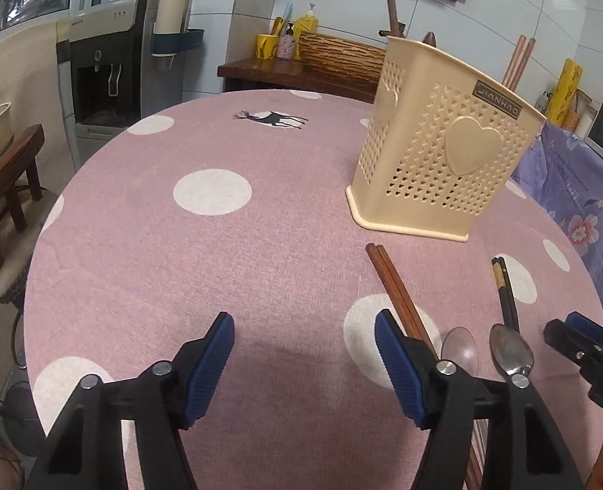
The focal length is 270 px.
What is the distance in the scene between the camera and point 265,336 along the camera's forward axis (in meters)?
0.143

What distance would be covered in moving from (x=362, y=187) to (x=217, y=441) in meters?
0.210

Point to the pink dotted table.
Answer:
(216, 236)

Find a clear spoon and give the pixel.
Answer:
(459, 348)

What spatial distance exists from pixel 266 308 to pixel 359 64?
0.773 meters

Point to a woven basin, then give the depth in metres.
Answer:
[340,53], 0.637 metres

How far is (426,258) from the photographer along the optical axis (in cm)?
21.5

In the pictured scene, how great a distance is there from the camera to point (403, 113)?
15.5 centimetres

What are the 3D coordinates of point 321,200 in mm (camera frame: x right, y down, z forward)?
(18, -41, 244)

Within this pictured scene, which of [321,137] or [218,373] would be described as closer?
[218,373]

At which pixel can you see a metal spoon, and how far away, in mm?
(510, 351), 146 mm

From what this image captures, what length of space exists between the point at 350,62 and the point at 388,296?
29.23 inches

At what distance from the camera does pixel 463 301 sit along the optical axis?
0.187 m

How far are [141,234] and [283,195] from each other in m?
0.125

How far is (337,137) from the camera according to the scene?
36.0 cm

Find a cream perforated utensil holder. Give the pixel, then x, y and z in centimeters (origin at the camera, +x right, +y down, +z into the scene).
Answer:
[437,148], at (9.8, -7.0, 16.9)

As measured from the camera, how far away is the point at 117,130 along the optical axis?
63.0 cm

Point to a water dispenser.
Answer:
(114, 59)

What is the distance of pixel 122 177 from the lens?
8.57 inches

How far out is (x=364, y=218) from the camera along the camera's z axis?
225 millimetres

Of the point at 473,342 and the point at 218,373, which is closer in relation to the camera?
the point at 218,373

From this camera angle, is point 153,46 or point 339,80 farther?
point 339,80

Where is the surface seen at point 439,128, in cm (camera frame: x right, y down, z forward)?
(9.4, -8.0, 15.6)
